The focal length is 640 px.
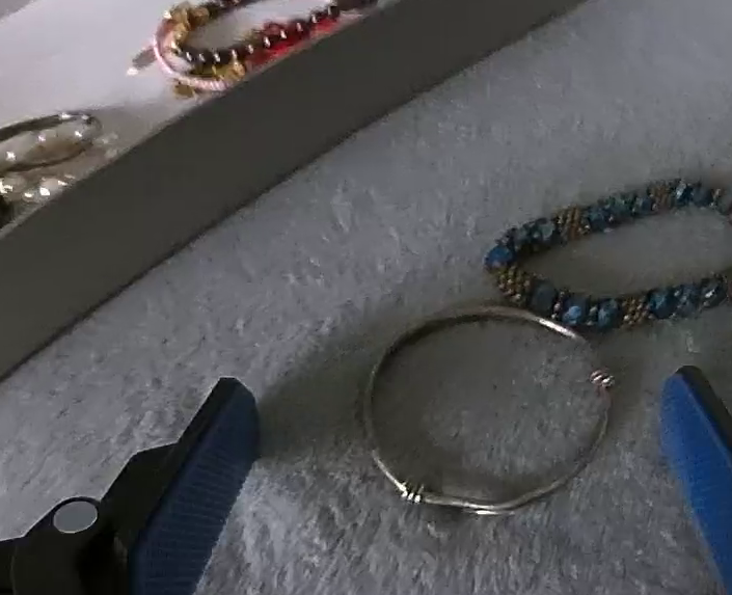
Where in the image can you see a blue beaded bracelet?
(632, 257)

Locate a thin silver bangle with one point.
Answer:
(486, 414)

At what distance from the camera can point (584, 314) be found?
0.129 m

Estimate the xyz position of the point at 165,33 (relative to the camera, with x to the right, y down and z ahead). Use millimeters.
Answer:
(-72, -88, 200)

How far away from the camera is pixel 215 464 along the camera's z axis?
0.101m

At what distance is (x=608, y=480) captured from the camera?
0.112 m

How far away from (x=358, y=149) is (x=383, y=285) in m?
0.046

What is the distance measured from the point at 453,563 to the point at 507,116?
0.400 ft

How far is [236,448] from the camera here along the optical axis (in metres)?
0.111

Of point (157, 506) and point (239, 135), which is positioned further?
point (239, 135)

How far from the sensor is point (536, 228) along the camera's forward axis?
14.5cm

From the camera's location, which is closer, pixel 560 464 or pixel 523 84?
pixel 560 464

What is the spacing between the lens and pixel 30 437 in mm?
128

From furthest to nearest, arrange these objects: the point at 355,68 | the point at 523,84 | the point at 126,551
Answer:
the point at 523,84 > the point at 355,68 > the point at 126,551

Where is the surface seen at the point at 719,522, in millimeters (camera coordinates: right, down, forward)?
(51, 36, 82)

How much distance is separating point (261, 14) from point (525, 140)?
110 millimetres

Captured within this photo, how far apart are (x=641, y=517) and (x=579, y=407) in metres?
0.026

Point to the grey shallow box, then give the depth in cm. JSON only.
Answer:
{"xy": [213, 197], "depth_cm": 15.0}

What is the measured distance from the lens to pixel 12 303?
125mm

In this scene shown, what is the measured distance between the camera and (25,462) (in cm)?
12.5
